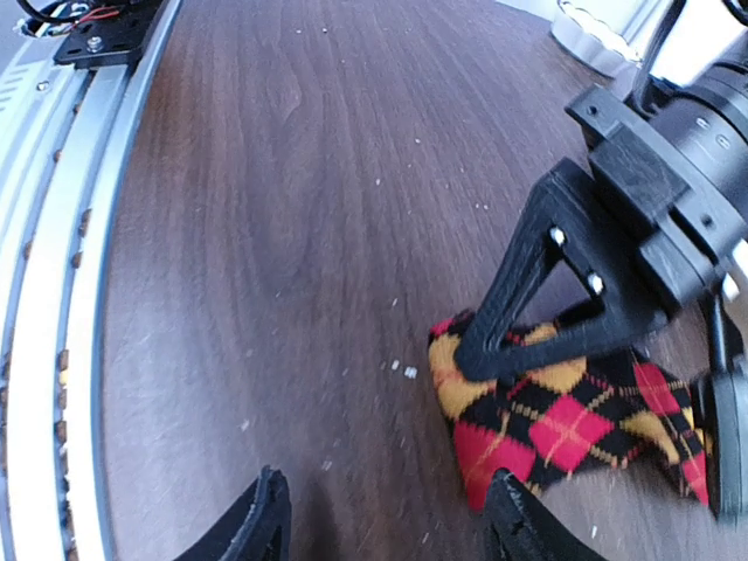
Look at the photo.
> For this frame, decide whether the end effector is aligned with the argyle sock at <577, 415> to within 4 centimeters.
No
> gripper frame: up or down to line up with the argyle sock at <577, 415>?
down
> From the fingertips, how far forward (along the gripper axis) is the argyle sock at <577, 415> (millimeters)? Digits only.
61
